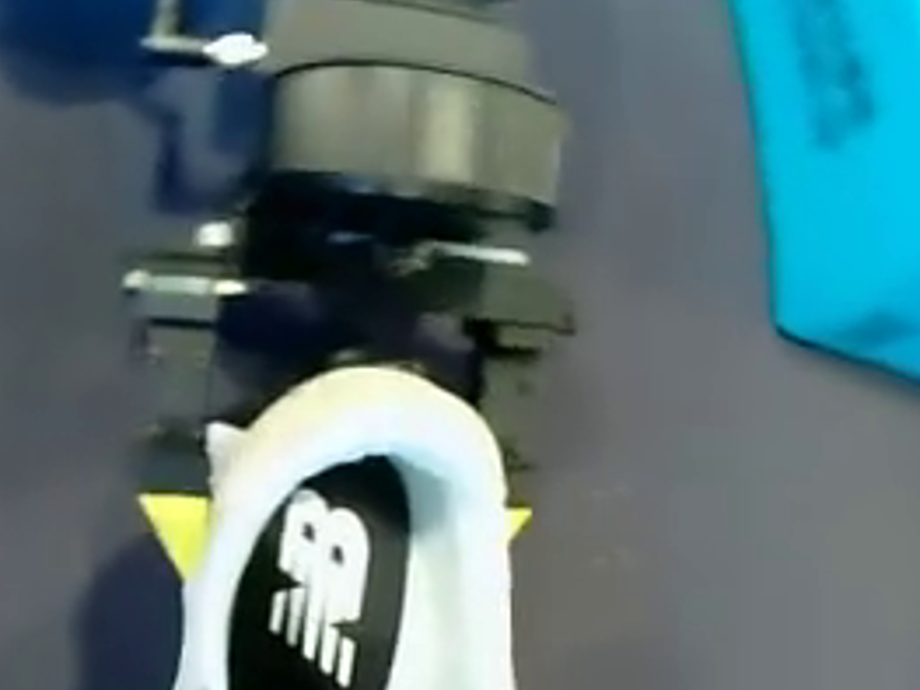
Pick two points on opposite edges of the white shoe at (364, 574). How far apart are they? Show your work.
True span ~ 8.2 cm
Edges: (191, 577), (510, 573)
Apparent span = sqrt((510 - 191)**2 + (577 - 573)**2) = 319 px
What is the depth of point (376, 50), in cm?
15.7
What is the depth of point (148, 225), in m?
0.272
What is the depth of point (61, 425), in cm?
25.6
